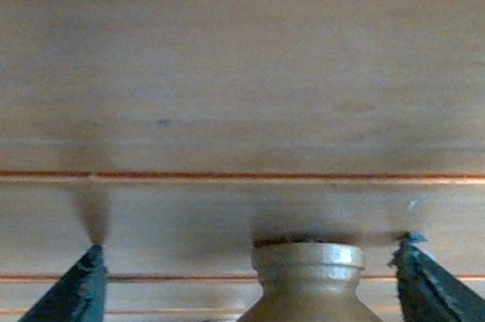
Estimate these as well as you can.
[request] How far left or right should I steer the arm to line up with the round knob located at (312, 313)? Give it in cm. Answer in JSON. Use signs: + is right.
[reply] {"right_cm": 1.0}
